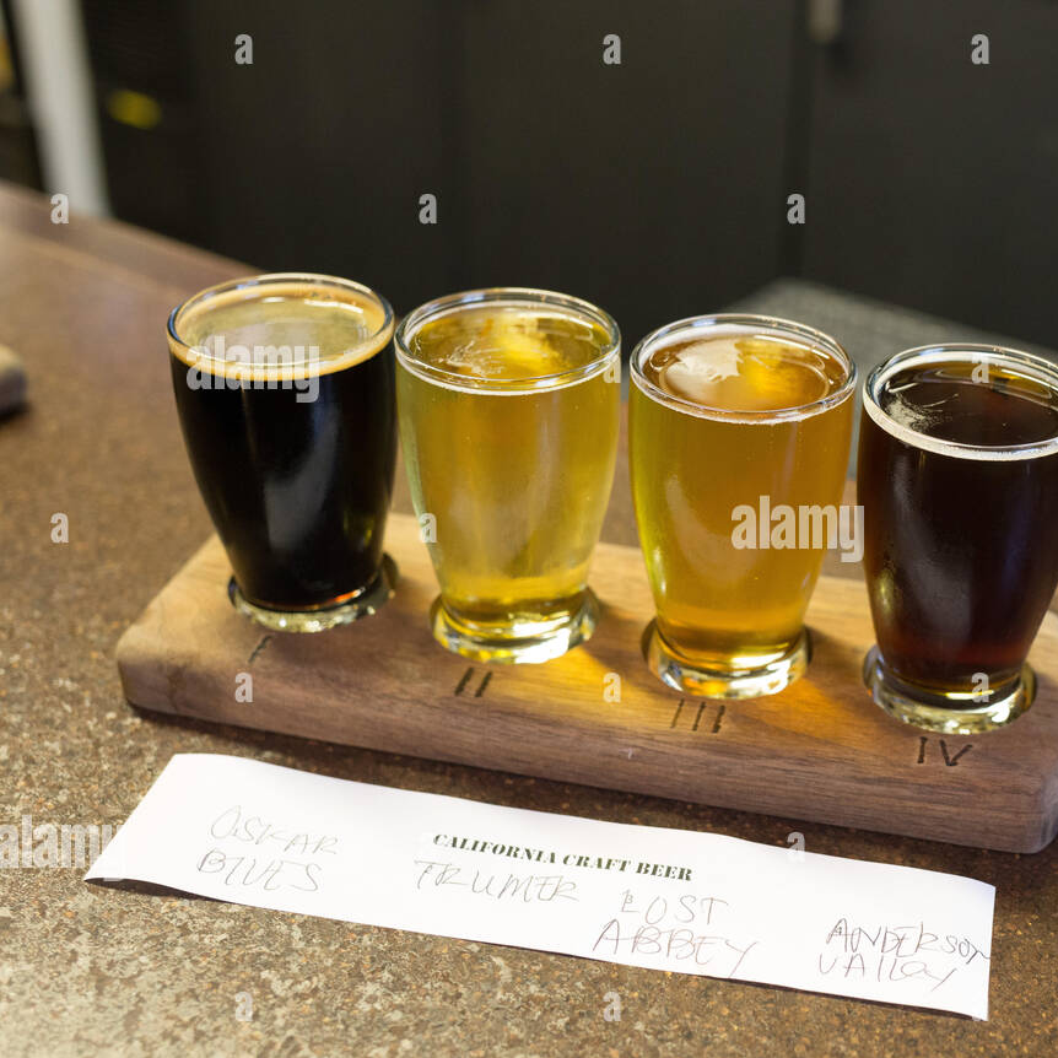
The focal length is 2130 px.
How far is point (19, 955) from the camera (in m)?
0.499
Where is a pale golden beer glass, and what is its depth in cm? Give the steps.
Position in the image: (732, 487)
Edge pixels: (724, 695), (748, 314)
Size in the image = √((748 − 724)² + (695 − 314)²) = 382 px
Physical size ≈ 9.7 cm
Distance from the camera = focal length × physical size / size in the image = 2130 × 9.7 / 382 = 54.1 cm
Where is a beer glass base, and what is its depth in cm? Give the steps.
Position in the image: (946, 711)
Edge pixels: (865, 686), (1027, 707)
Size in the image = √((1027 − 865)² + (707 − 686)²) = 163 px
Physical size ≈ 4.3 cm
Distance from the camera = focal length × physical size / size in the image = 2130 × 4.3 / 163 = 56.2 cm
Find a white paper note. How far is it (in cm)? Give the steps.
Position in the image: (557, 881)
Edge pixels: (129, 818), (984, 951)
Size in the image = √((984 − 129)² + (951 − 818)²) = 865 px
Physical size ≈ 21.4 cm
Distance from the camera = focal length × physical size / size in the image = 2130 × 21.4 / 865 = 52.7 cm
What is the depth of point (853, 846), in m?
0.545
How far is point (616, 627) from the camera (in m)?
0.587
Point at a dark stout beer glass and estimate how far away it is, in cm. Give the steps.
Position in the image: (964, 524)
Edge pixels: (945, 732), (983, 349)
Size in the image = √((983 − 945)² + (732 − 349)²) = 385 px
Physical size ≈ 9.6 cm
Distance from the camera = focal length × physical size / size in the image = 2130 × 9.6 / 385 = 53.1 cm
